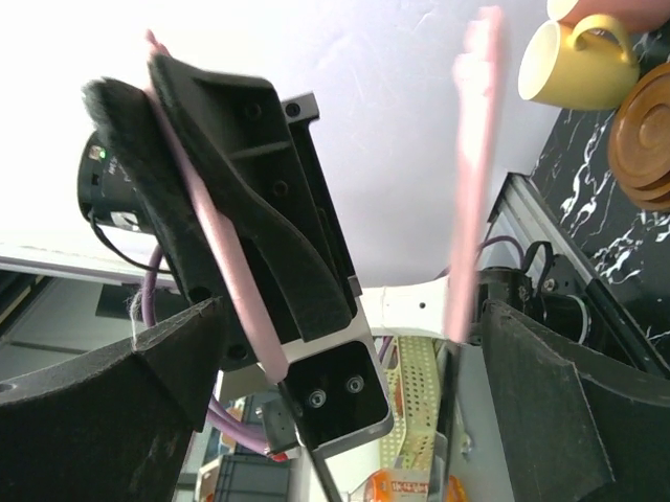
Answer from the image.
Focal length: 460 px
> i need the depth for the point at (93, 370)
In centimetres, please. Number only.
9.0
> Report the depth value at the point at (370, 426). In centimetres, please. Number only.
19.5
> how far is it the point at (5, 318) to the point at (370, 426)
In centimetres, please. Number only.
369.8
> How far away from the viewer does the point at (434, 420) sit? In centimetres, please. Number only.
80.6
> Who is nearer to the camera, the point at (173, 409) or the point at (505, 297)?
point at (173, 409)
> Which of the point at (330, 269) and the point at (5, 318) is at the front, depth-wise?
point at (330, 269)
> The point at (173, 409) to the point at (434, 420), how far? In centimetres, please. Number only.
77.7
